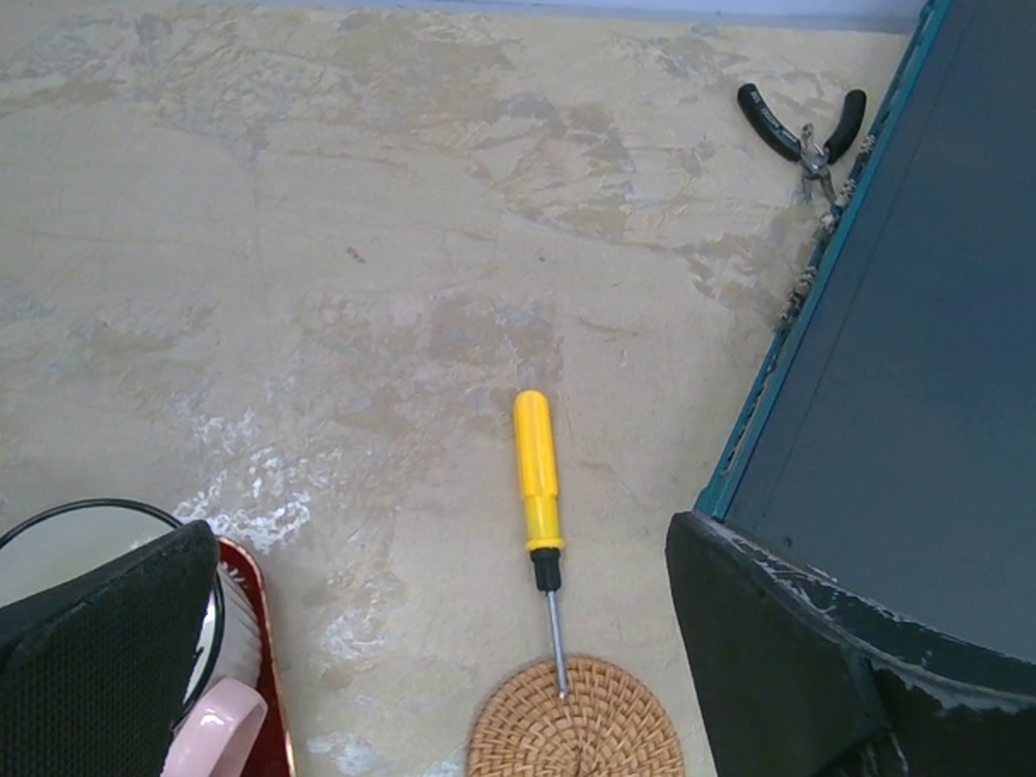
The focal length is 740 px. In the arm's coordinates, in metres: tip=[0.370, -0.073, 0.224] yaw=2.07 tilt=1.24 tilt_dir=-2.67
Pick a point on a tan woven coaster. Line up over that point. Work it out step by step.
Tan woven coaster: at (580, 748)
Where the gripper would land: (426, 636)
Offset right in the picture ≈ 0.070 m
Offset up in the picture ≈ -0.047 m
Picture right, in the arm's axes = (cos(yaw), sin(yaw)) = (cos(2.07), sin(2.07)) = (-0.479, 0.878)
Picture up, in the arm's axes = (-sin(yaw), cos(yaw)) = (-0.878, -0.479)
Move = offset right × picture right + offset up × picture up = 0.070 × (-0.479, 0.878) + (-0.047) × (-0.878, -0.479) = (0.008, 0.084) m
Goal = tip + move = (0.370, -0.073) + (0.008, 0.084) = (0.378, 0.011) m
Length of the move = √(0.008² + 0.084²) = 0.084 m
Lined up already (within 0.02 m)? 0.084 ≥ 0.02, so no
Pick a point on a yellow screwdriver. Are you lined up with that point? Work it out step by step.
Yellow screwdriver: at (537, 484)
Where the gripper would land: (426, 636)
Offset right in the picture ≈ 0.050 m
Offset up in the picture ≈ 0.069 m
Picture right, in the arm's axes = (cos(yaw), sin(yaw)) = (cos(2.07), sin(2.07)) = (-0.479, 0.878)
Picture up, in the arm's axes = (-sin(yaw), cos(yaw)) = (-0.878, -0.479)
Move = offset right × picture right + offset up × picture up = 0.050 × (-0.479, 0.878) + 0.069 × (-0.878, -0.479) = (-0.085, 0.011) m
Goal = tip + move = (0.370, -0.073) + (-0.085, 0.011) = (0.285, -0.062) m
Length of the move = √((-0.085)² + 0.011²) = 0.086 m
Lined up (within 0.02 m)? 0.086 ≥ 0.02, so no
